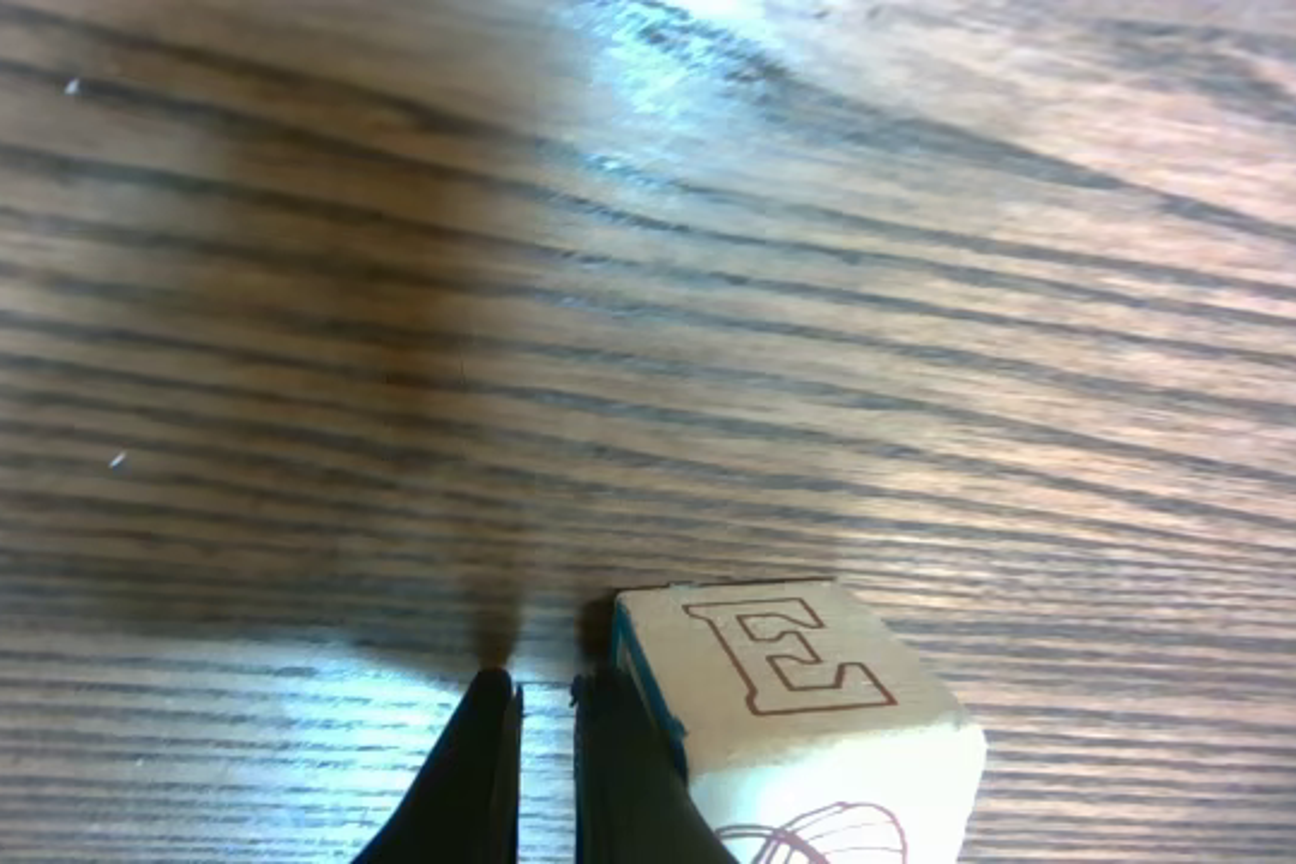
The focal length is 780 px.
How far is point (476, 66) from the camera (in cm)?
7.6
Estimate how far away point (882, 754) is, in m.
0.073
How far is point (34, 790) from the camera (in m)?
0.097
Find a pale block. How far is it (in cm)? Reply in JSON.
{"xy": [826, 740], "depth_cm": 7.3}
